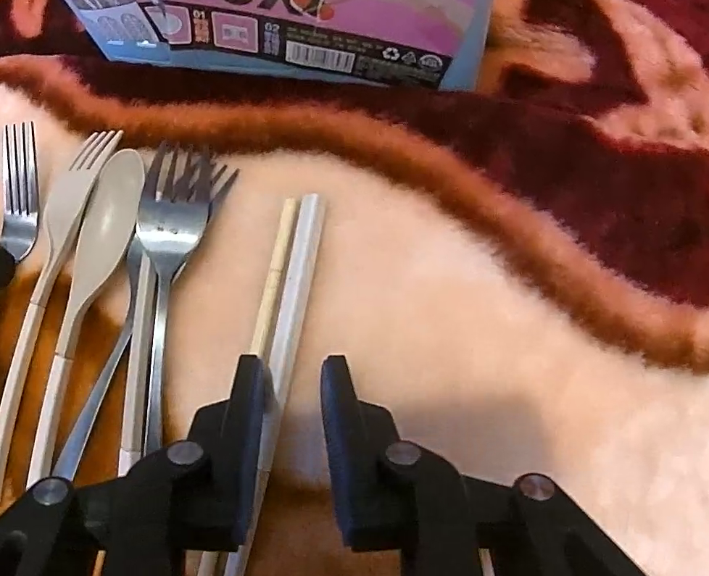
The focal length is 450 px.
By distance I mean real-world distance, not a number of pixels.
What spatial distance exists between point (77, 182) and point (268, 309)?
0.094 m

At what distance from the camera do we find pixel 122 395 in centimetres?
13.2

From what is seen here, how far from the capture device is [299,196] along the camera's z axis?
5.78 inches

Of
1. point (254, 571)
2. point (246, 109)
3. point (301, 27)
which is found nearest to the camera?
point (254, 571)

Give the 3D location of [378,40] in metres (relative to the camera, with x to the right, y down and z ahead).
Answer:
(0.011, -0.086, 0.139)

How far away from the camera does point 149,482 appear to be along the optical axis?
6.5cm

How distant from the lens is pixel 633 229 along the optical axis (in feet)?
0.448

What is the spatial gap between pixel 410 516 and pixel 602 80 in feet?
0.655

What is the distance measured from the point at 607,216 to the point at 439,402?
0.087 meters

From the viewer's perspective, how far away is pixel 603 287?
0.132 m

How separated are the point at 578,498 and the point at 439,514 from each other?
0.272ft

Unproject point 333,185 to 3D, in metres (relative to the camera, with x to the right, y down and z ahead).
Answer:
(-0.007, -0.034, 0.147)

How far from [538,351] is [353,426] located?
70 mm

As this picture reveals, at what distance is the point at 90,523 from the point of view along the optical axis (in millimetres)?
59

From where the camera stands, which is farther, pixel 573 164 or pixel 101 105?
pixel 101 105

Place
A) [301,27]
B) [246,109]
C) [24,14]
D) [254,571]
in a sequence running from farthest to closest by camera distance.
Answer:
1. [24,14]
2. [246,109]
3. [301,27]
4. [254,571]

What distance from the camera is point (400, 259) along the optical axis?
13.9 centimetres

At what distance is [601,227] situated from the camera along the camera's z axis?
0.451ft

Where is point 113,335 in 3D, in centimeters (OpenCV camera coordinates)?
(-8.3, 1.8, 13.8)

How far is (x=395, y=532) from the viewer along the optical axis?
0.066m

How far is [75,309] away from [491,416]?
140 millimetres

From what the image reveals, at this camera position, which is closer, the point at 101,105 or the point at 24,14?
the point at 101,105

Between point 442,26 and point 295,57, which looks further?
point 295,57
